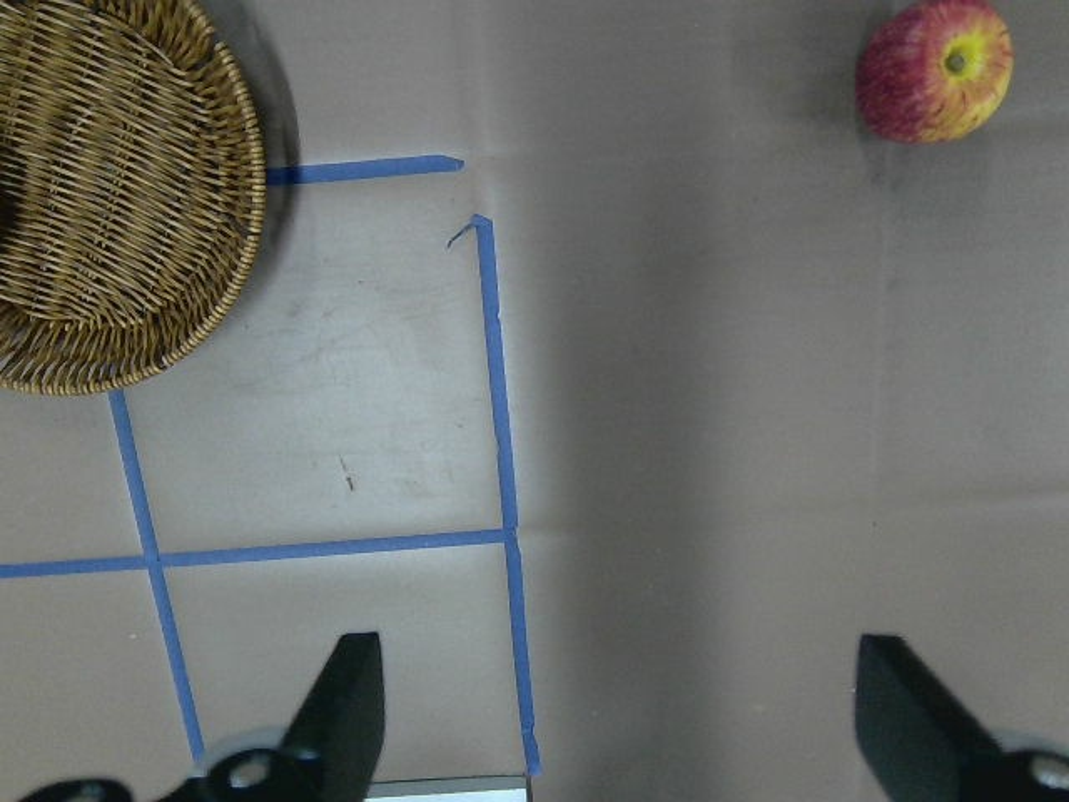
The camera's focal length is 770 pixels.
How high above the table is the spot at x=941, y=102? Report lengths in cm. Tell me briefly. The spot at x=941, y=102 is 6.3 cm above the table.
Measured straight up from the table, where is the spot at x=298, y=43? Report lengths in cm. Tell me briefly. Measured up from the table, the spot at x=298, y=43 is at 0.0 cm.
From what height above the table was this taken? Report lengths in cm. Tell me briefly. The camera is 46.8 cm above the table.
